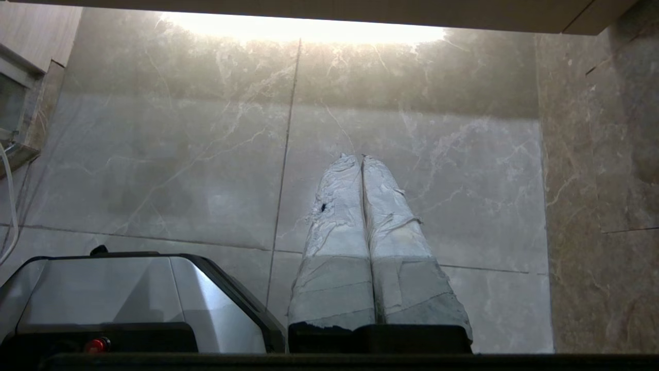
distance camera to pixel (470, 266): 66.3 cm.
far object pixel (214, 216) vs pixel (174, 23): Pixel (174, 23).
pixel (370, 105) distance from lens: 74.3 cm.
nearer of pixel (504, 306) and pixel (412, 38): Pixel (504, 306).
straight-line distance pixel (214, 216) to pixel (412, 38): 60.1 cm.
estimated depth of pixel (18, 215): 71.4 cm.
